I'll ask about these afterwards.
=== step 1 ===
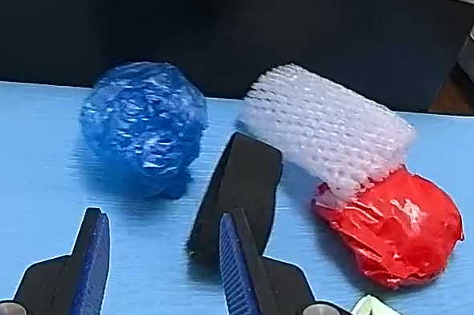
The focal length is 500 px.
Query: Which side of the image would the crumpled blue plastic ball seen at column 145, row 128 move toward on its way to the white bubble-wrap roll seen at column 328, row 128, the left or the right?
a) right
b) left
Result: a
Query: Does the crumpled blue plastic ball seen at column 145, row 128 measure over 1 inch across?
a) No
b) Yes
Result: b
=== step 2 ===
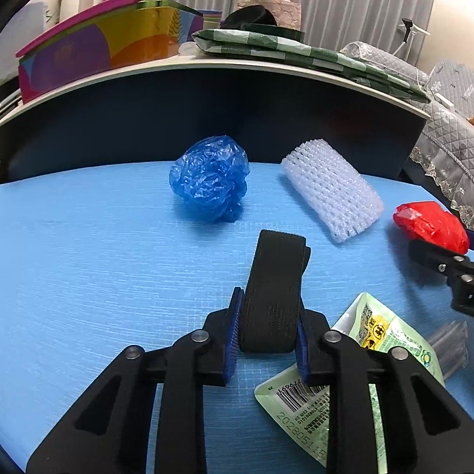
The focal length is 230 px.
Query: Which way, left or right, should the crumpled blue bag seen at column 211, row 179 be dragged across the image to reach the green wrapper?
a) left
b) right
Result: b
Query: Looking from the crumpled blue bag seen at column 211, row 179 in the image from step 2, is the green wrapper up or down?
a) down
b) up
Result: a
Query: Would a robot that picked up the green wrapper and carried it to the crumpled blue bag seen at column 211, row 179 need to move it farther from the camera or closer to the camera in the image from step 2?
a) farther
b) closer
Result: a
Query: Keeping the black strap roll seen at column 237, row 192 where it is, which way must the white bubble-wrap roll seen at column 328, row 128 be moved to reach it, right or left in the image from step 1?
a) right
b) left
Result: b
